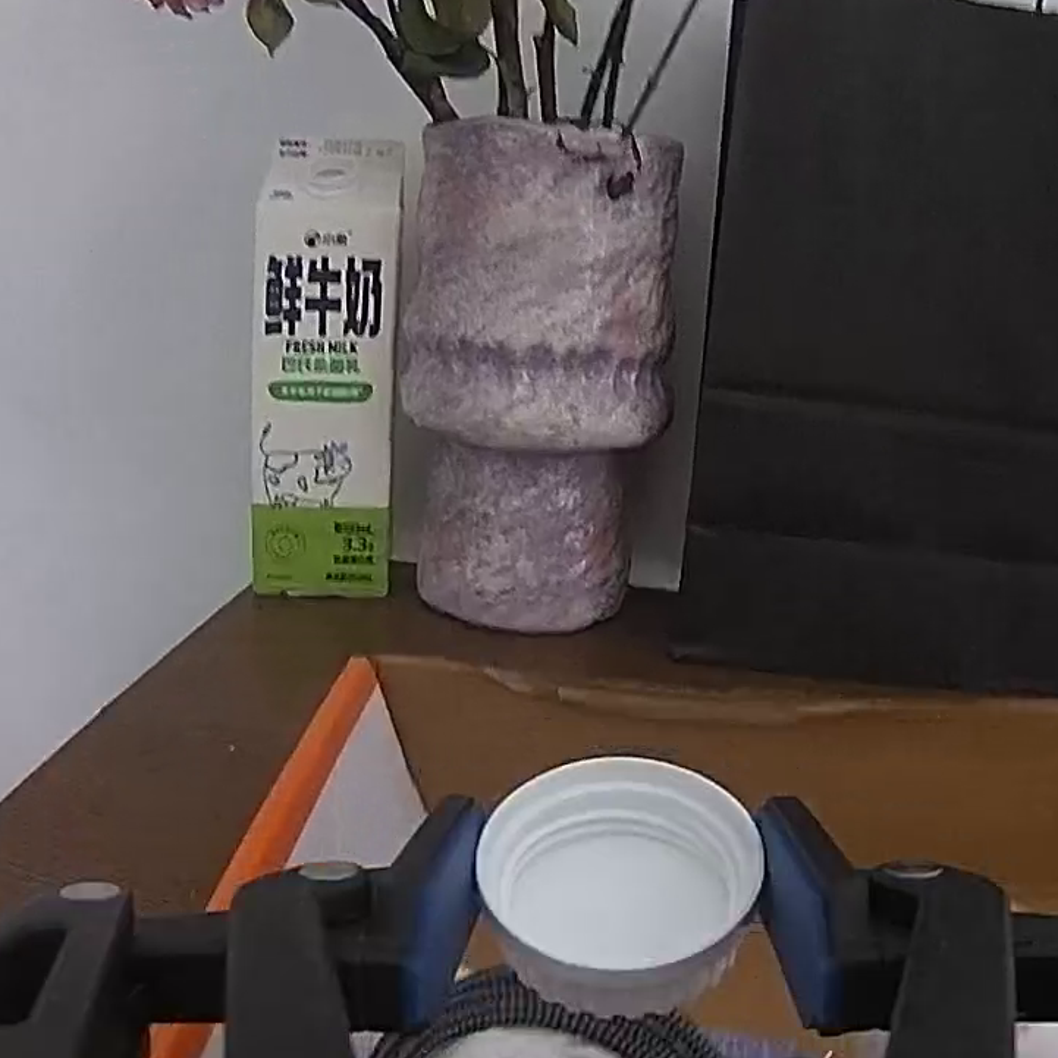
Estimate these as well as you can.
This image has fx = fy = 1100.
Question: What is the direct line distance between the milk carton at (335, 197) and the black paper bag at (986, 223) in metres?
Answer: 0.307 meters

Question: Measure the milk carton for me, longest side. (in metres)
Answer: 0.234 meters

